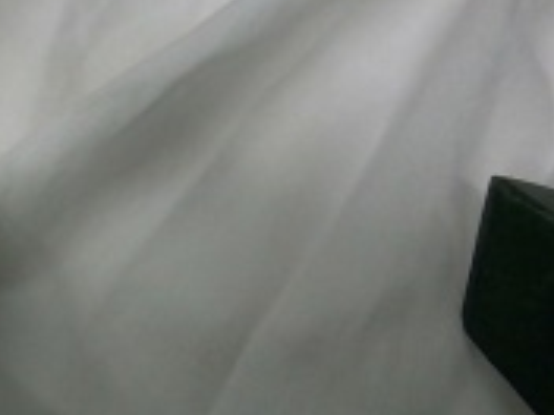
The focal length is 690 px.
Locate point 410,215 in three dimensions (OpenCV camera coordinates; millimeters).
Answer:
(26, 1, 144)

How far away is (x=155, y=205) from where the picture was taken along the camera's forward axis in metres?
0.134

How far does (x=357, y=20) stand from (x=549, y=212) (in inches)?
3.10

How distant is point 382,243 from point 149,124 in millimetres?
52

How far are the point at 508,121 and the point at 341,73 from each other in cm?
3.7

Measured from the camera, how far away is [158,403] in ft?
0.402

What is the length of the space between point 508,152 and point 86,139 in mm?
88

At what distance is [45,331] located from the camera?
0.123 metres

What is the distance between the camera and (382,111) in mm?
150

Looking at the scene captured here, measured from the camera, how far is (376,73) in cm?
15.3

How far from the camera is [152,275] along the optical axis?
129mm

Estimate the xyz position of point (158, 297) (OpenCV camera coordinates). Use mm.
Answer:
(-22, 17, 128)

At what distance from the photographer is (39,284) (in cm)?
12.4

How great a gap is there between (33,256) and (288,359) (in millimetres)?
52

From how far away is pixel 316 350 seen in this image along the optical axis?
0.430ft

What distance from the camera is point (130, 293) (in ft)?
0.417

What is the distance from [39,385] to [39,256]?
2.4 centimetres

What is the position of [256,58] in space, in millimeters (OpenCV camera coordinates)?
(-5, -32, 148)
